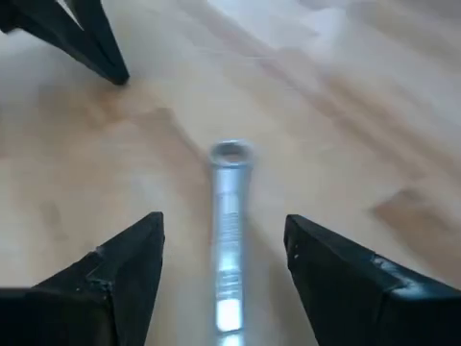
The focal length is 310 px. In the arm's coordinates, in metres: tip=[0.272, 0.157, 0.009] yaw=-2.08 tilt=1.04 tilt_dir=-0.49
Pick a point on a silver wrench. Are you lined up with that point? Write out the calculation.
Silver wrench: pixel (227, 239)
Going straight down, the gripper lands at: (222, 251)
Error right in the picture: about 0.002 m
Error up in the picture: about 0.005 m
Picture right, in the arm's axes = (cos(yaw), sin(yaw)) = (cos(-2.08), sin(-2.08)) = (-0.487, -0.873)
Picture up, in the arm's axes = (-sin(yaw), cos(yaw)) = (0.873, -0.487)
Move = error right * picture right + error up * picture up = 0.002 * (-0.487, -0.873) + 0.005 * (0.873, -0.487) = (0.003, -0.004) m
Target = tip + move = (0.272, 0.157) + (0.003, -0.004) = (0.275, 0.153) m
Distance to move = sqrt(0.003^2 + (-0.004)^2) = 0.005 m
Lined up (within 0.02 m)? 0.005 < 0.02, so yes
